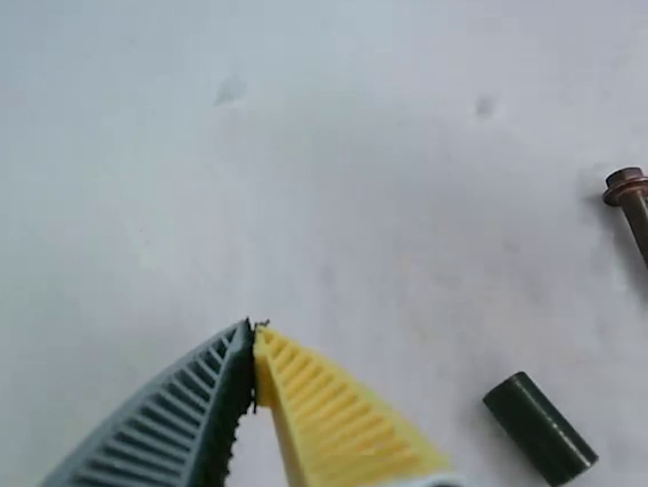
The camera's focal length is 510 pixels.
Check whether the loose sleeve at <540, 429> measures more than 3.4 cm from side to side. no
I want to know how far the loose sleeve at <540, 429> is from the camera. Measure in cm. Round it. 17 cm
